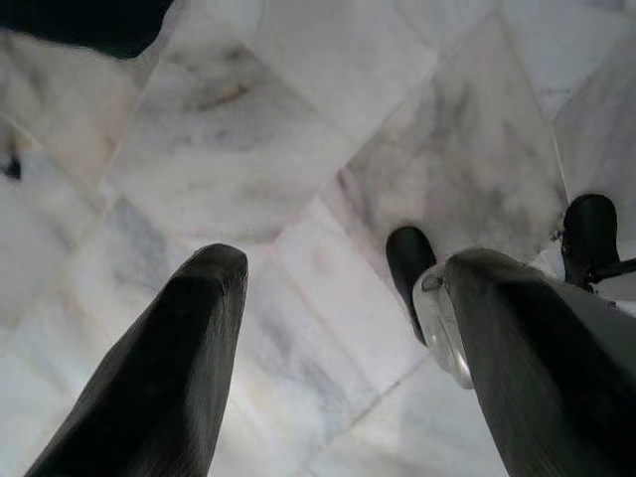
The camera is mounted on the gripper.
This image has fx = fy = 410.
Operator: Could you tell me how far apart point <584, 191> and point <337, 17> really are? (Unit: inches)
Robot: approximately 18 inches
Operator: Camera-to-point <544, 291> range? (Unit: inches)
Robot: approximately 3 inches
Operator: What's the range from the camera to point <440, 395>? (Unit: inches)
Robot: approximately 26 inches
